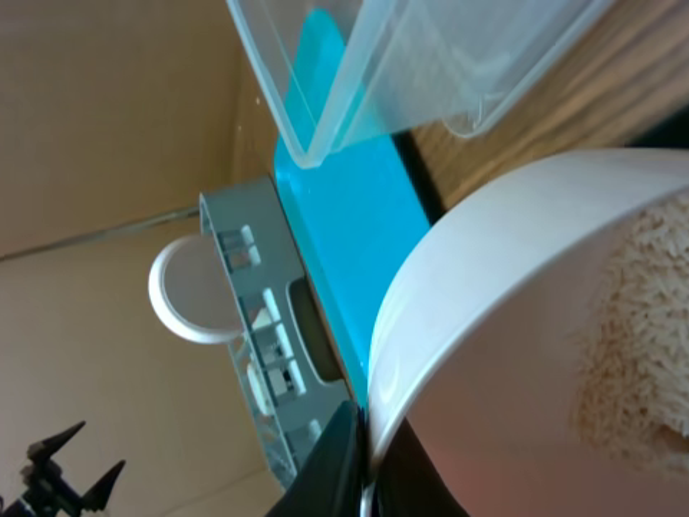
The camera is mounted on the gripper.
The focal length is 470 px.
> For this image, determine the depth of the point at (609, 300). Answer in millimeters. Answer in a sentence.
The point at (609, 300) sits about 129 mm away.
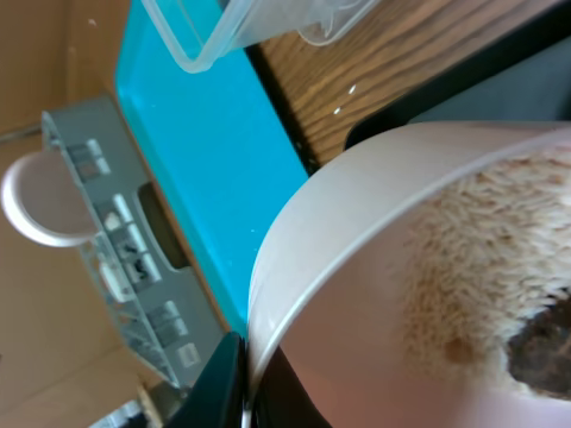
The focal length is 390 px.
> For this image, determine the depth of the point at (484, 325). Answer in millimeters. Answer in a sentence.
The point at (484, 325) sits about 147 mm away.
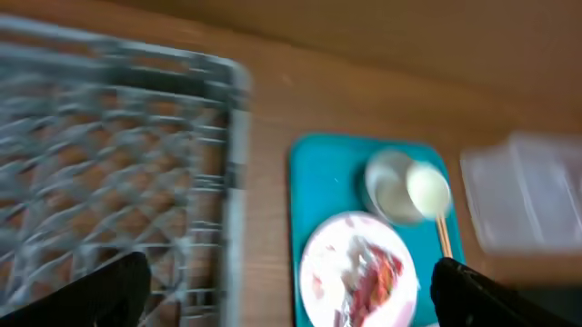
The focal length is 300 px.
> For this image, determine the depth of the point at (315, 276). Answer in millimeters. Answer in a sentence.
The point at (315, 276) sits about 407 mm away.
